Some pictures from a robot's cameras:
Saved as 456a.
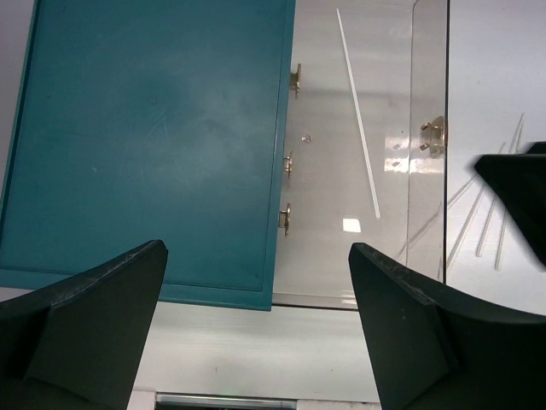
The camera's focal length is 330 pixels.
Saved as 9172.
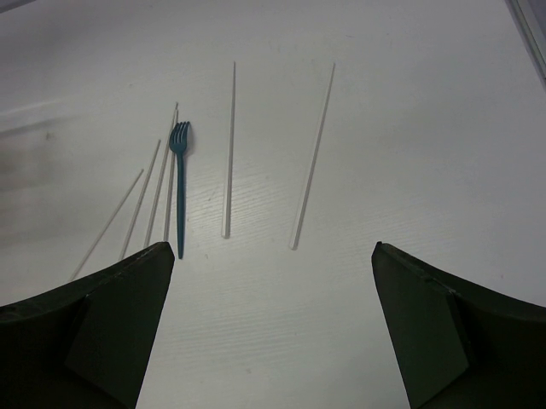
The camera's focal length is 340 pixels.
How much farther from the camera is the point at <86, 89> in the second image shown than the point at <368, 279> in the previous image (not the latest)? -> 35.8 cm
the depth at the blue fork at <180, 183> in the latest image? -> 41.2 cm
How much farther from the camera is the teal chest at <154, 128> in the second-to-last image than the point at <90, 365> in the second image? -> 19.6 cm
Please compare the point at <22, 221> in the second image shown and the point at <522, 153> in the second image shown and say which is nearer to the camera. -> the point at <522, 153> in the second image shown
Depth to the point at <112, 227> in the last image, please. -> 42.4 cm
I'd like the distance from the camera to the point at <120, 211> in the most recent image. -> 42.7 cm
